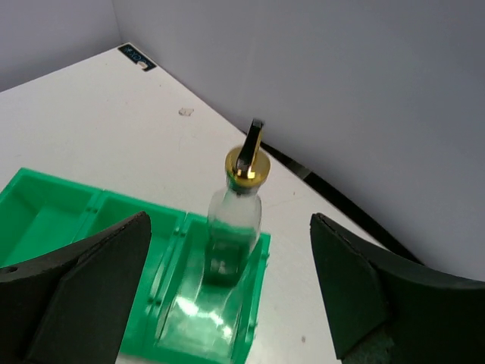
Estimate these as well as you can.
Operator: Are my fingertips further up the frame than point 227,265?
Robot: yes
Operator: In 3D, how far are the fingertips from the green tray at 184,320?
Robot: 31.7 centimetres
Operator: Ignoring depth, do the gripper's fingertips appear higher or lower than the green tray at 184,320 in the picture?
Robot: higher
